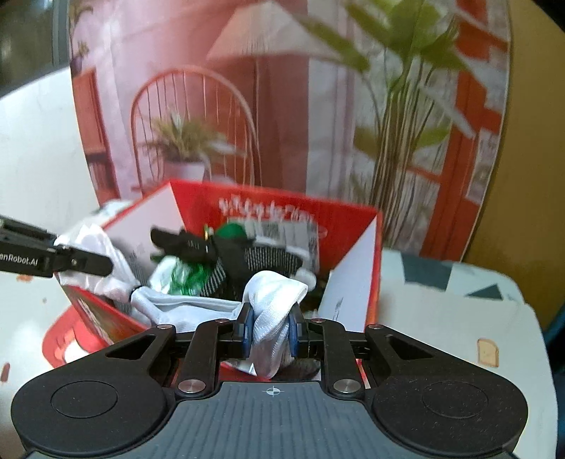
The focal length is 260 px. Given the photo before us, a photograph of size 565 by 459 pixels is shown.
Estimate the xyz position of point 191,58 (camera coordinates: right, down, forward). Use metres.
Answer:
(-0.175, -0.418, 0.459)

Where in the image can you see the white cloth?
(275,293)

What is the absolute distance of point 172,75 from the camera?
0.50 m

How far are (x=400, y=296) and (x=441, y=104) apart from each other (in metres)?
0.34

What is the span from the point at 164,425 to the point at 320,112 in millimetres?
517

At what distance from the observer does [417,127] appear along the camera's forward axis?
38.8 centimetres

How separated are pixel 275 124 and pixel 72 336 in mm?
525

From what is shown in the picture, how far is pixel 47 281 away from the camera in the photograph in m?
0.36

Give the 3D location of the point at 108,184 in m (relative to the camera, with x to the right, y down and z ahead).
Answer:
(-0.579, -0.223, 0.797)

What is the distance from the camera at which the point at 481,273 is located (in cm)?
36.8

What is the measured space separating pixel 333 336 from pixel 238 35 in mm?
558

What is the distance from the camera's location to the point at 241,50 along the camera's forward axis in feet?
1.38

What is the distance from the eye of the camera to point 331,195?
553 mm

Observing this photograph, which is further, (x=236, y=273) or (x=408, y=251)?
(x=408, y=251)

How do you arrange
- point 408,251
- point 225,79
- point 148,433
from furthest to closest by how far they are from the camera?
point 408,251 → point 225,79 → point 148,433

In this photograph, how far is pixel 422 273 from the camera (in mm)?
380

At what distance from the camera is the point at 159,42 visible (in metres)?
0.45

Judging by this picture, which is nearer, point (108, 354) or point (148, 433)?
point (148, 433)
